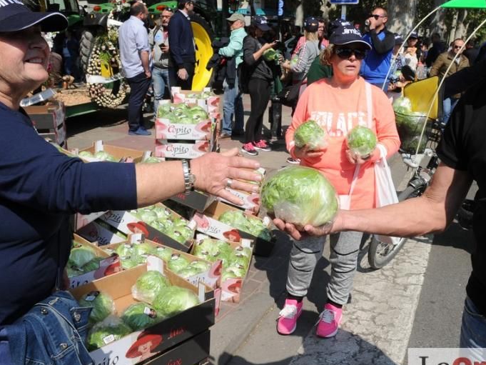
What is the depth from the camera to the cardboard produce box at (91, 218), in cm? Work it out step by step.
Edges: (74, 229), (105, 211)
Real size across the view ≈ 28.5 cm
Apparent size = √((105 − 74)² + (229 − 211)²) = 36 px
Focal length ≈ 460 px
Depth = focal length × real size ÷ apparent size = 460 × 28.5 ÷ 36 = 364.2 cm
